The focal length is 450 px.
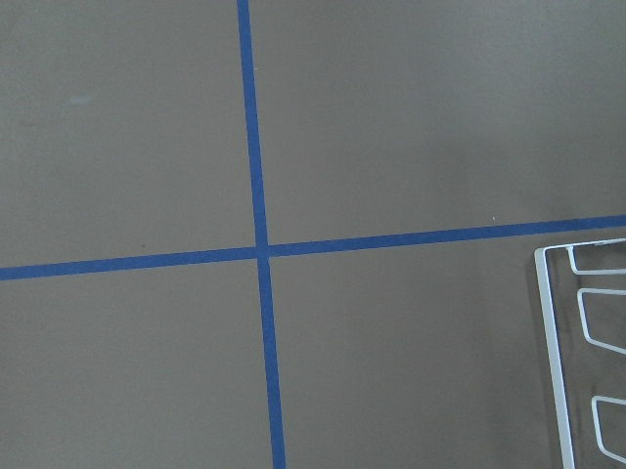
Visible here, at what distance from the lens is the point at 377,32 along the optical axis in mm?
408

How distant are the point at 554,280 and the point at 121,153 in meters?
0.39

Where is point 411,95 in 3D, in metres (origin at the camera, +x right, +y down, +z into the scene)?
(0.087, -0.126, 0.404)

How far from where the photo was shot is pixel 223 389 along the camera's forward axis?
369 millimetres

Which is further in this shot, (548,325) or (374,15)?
(374,15)

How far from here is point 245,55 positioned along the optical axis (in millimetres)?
400

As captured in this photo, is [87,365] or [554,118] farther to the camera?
[554,118]

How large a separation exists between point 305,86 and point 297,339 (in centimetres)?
21.9

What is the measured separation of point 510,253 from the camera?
393mm

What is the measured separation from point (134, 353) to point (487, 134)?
354 millimetres

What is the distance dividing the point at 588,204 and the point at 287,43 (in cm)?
30.3

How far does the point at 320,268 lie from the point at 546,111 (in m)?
0.25

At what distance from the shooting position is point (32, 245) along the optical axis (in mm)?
373

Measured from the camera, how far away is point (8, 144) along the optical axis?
0.38 m

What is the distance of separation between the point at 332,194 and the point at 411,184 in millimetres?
70

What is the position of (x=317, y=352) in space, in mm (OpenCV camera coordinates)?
(4, 96, 376)

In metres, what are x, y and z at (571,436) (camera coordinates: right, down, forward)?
(0.216, 0.167, 0.377)

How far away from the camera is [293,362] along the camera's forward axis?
1.226 feet

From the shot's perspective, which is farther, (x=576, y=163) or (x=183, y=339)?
(x=576, y=163)

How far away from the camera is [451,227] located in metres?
0.39

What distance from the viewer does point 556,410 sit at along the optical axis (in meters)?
0.38
